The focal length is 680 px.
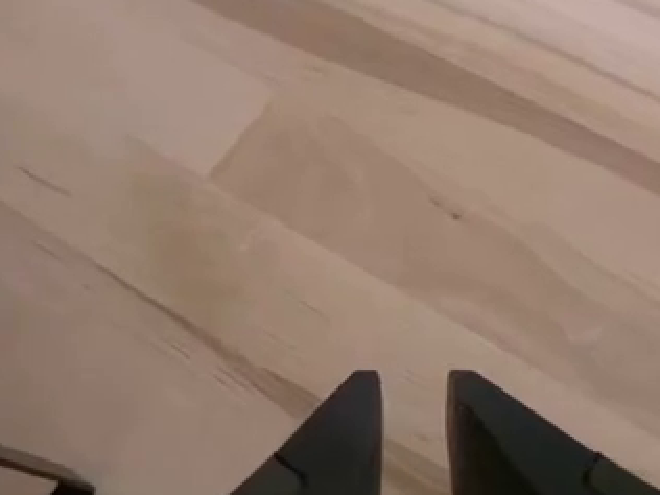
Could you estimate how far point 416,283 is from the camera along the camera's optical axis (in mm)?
226

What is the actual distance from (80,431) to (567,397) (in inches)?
5.95

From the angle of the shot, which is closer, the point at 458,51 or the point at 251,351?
the point at 251,351

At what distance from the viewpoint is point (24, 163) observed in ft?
0.830

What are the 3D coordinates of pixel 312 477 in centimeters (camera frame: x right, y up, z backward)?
(-0.2, -2.3, -6.8)

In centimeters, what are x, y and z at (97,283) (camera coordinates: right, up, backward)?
(-7.8, -1.2, -23.0)

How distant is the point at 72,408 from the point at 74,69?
0.443 feet

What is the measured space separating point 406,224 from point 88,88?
0.134 metres

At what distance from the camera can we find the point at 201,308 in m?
0.225

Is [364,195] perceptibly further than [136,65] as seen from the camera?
No

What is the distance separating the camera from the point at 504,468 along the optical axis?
7.5 cm

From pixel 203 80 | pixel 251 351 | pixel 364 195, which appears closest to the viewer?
pixel 251 351

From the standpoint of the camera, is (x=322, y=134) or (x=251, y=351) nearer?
(x=251, y=351)

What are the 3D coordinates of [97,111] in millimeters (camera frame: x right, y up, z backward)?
(-88, 51, -262)

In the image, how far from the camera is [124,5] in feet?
0.937

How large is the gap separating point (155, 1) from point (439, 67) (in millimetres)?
121

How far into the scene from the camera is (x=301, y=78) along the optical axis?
0.872 ft

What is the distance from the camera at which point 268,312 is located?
0.223m

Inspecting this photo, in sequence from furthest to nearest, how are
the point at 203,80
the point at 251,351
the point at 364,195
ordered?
1. the point at 203,80
2. the point at 364,195
3. the point at 251,351

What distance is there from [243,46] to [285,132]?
45 millimetres

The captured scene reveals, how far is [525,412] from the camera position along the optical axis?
8.7 centimetres

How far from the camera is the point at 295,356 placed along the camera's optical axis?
21.6 cm

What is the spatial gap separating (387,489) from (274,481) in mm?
139
